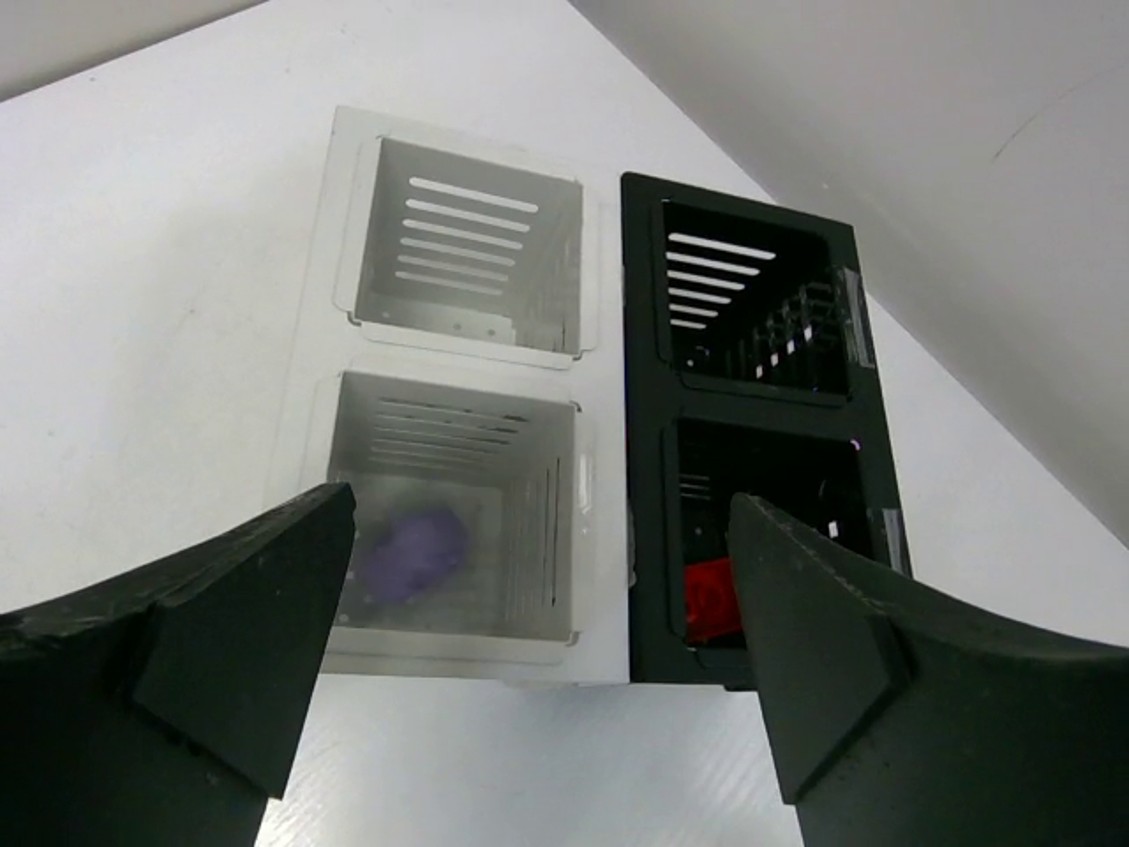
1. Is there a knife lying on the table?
No
2. What width must the gripper clear to close on the purple lego seen at (417, 547)? Report lengths in mm.
50
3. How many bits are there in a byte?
Eight
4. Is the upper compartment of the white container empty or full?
Empty
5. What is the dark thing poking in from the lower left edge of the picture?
A gripper finger
